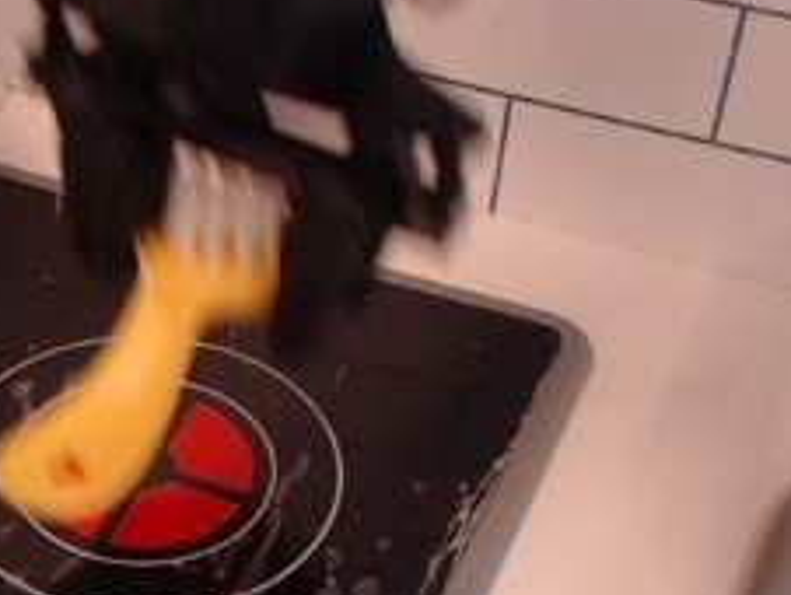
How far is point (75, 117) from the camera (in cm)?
45.0
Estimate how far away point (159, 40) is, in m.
0.43
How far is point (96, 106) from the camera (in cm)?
44.5
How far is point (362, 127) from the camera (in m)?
0.43
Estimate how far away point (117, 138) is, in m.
0.45
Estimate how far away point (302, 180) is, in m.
0.44
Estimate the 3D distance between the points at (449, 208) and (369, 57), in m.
0.03
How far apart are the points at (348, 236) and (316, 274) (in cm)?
1.4
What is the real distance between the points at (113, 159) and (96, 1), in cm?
3.5
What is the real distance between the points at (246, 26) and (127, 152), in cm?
5.5
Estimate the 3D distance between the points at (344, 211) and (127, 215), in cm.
6.7
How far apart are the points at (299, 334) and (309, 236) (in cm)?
2.8
